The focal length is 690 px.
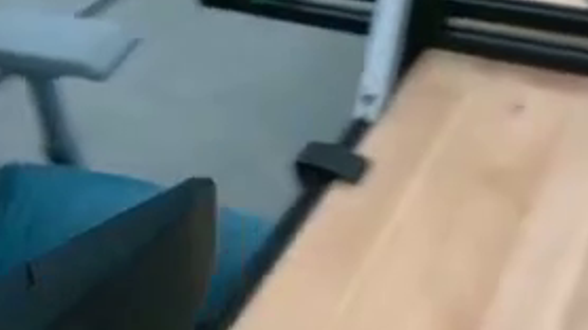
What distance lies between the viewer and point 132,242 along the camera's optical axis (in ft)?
0.279

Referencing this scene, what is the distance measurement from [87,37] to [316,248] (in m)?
0.610

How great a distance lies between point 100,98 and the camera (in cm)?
211.5

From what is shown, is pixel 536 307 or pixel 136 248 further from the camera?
pixel 536 307

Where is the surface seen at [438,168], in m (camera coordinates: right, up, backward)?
(0.113, -0.002, -0.526)

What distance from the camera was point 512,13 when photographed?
0.609 metres

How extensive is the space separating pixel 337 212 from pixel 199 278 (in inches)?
16.50

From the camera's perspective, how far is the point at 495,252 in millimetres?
460

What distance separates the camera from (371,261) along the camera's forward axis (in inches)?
18.94

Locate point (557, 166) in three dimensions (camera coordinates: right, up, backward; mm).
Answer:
(198, -2, -496)

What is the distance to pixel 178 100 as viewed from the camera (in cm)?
202.2

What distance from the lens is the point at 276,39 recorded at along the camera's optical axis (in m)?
2.130

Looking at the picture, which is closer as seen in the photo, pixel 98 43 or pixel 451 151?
pixel 451 151

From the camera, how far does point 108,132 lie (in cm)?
199.2

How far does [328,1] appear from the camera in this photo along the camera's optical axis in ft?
2.308

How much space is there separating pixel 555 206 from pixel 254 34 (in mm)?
1784

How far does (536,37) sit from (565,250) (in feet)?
0.740

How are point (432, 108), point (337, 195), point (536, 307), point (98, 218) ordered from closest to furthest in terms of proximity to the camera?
point (536, 307), point (337, 195), point (432, 108), point (98, 218)

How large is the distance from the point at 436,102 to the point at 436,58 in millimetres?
62

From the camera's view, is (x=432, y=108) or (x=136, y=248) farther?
(x=432, y=108)

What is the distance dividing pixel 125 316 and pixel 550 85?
0.537 m

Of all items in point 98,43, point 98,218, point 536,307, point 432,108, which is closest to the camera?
point 536,307

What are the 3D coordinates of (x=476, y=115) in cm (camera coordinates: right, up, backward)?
(15.2, 4.1, -55.4)
